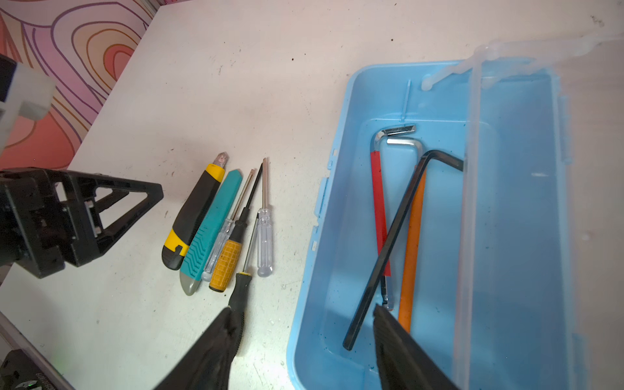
For it to be horizontally centred in the picture, the teal utility knife @ (200, 248) would have to travel to the right.
Compared with the yellow-and-black utility knife @ (193, 210), the jaws are further to the right in the image.
